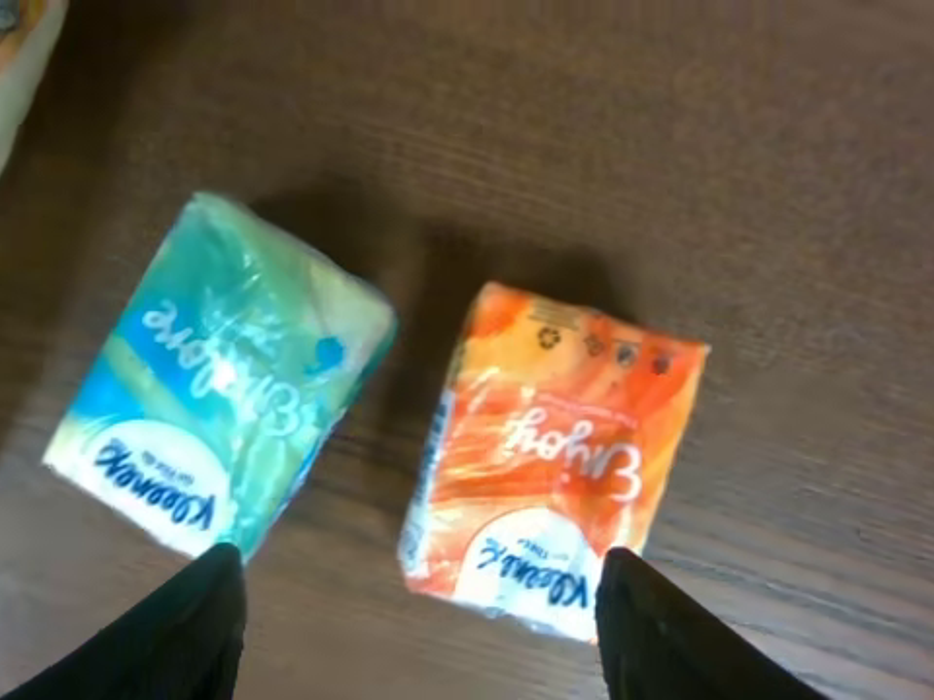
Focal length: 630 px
Operator: If the box drawn around the orange tissue pack seen at (551,457) is expanded until it covers the green Kleenex tissue pack seen at (220,417) too, which vertical edge of the box stays where it was, the left or right one?
Robot: right
Operator: Which side of the green Kleenex tissue pack seen at (220,417), left or right in the camera view, faces away from the orange tissue pack seen at (551,457)?
Robot: left
